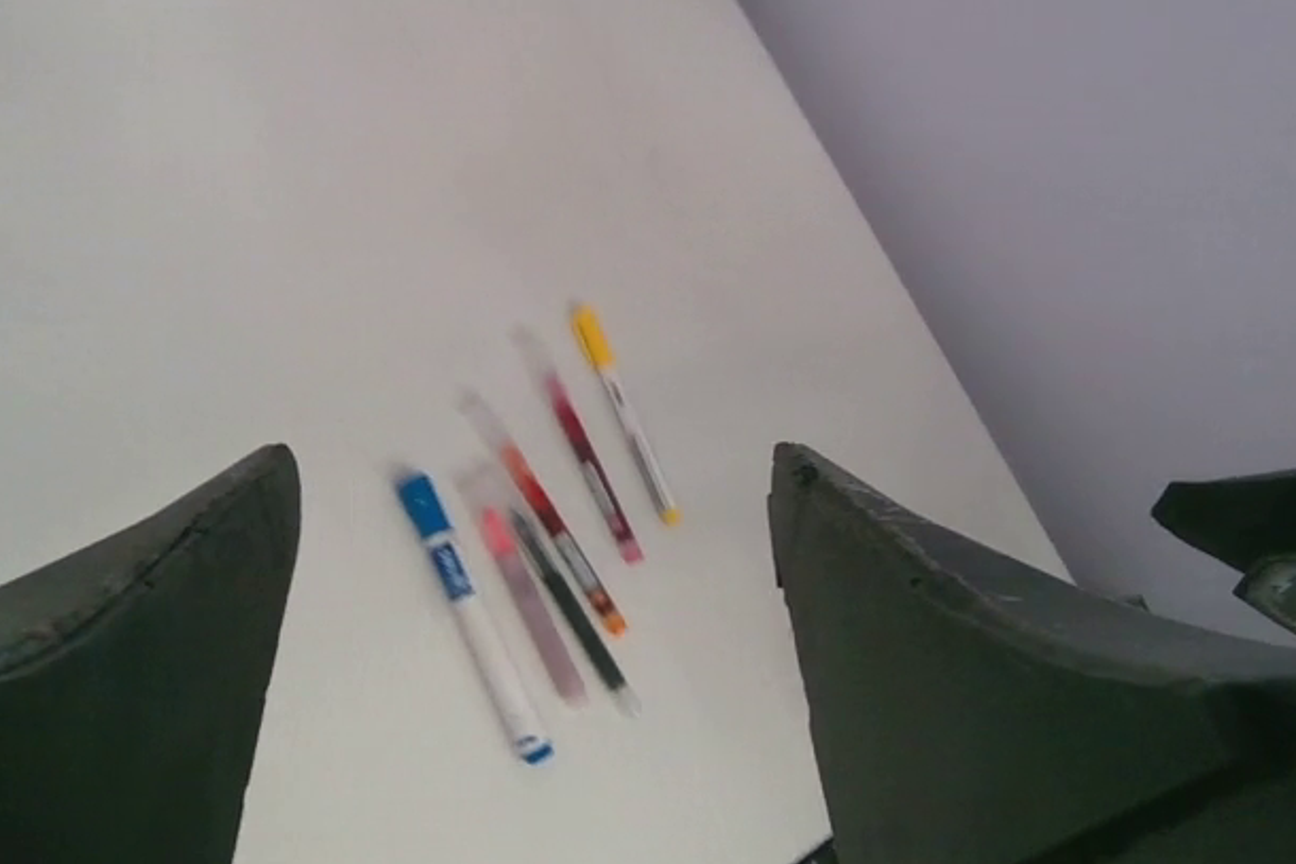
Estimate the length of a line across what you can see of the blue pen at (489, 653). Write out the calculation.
Physical size ~ 14.9 cm
Edges: (406, 471), (539, 761)
Apparent size = sqrt((539 - 406)**2 + (761 - 471)**2) = 319 px
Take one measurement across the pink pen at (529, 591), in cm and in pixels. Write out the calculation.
Physical size ~ 12.7 cm
Edges: (474, 470), (580, 701)
Apparent size = sqrt((580 - 474)**2 + (701 - 470)**2) = 254 px
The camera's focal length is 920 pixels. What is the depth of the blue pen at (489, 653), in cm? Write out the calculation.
Distance from the camera = focal length * physical size / apparent size = 920 * 14.9 / 319 = 43.0 cm
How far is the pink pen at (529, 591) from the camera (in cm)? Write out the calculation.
Distance from the camera = focal length * physical size / apparent size = 920 * 12.7 / 254 = 46.0 cm
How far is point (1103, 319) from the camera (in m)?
0.713
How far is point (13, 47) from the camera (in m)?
0.464
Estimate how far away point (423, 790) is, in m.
0.391
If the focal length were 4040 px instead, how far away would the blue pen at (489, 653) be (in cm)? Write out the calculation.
Distance from the camera = focal length * physical size / apparent size = 4040 * 14.9 / 319 = 188.7 cm
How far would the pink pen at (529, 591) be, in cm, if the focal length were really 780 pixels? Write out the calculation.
Distance from the camera = focal length * physical size / apparent size = 780 * 12.7 / 254 = 39.0 cm
